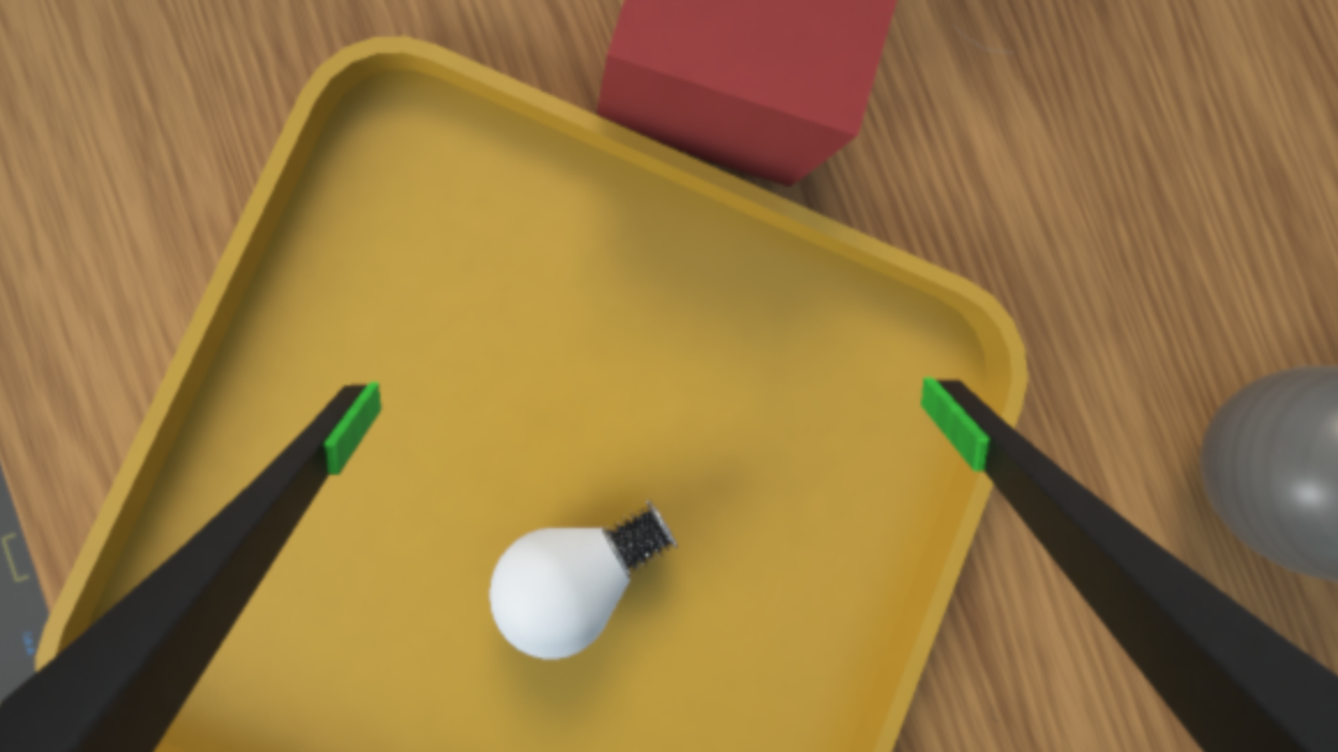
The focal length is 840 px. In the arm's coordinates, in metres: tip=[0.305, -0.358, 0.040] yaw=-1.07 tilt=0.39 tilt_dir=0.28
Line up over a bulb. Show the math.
Bulb: at (570, 582)
Where the gripper would land: (601, 381)
Gap right in the picture: about -0.010 m
Gap up in the picture: about -0.054 m
Picture right, in the arm's axes = (cos(yaw), sin(yaw)) = (cos(-1.07), sin(-1.07)) = (0.480, -0.877)
Picture up, in the arm's axes = (-sin(yaw), cos(yaw)) = (0.877, 0.480)
Move = gap right * picture right + gap up * picture up = -0.010 * (0.480, -0.877) + (-0.054) * (0.877, 0.480) = (-0.052, -0.017) m
Goal = tip + move = (0.305, -0.358) + (-0.052, -0.017) = (0.253, -0.375) m
Distance to move = sqrt((-0.052)^2 + (-0.017)^2) = 0.055 m
Lined up before the move (within 0.02 m)? 0.055 >= 0.02, so no
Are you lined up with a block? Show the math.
Block: at (743, 51)
Where the gripper would land: (601, 381)
Gap right in the picture: about 0.034 m
Gap up in the picture: about 0.085 m
Picture right, in the arm's axes = (cos(yaw), sin(yaw)) = (cos(-1.07), sin(-1.07)) = (0.480, -0.877)
Picture up, in the arm's axes = (-sin(yaw), cos(yaw)) = (0.877, 0.480)
Move = gap right * picture right + gap up * picture up = 0.034 * (0.480, -0.877) + 0.085 * (0.877, 0.480) = (0.091, 0.011) m
Goal = tip + move = (0.305, -0.358) + (0.091, 0.011) = (0.396, -0.347) m
Distance to move = sqrt(0.091^2 + 0.011^2) = 0.092 m
Lined up (within 0.02 m)? 0.092 >= 0.02, so no
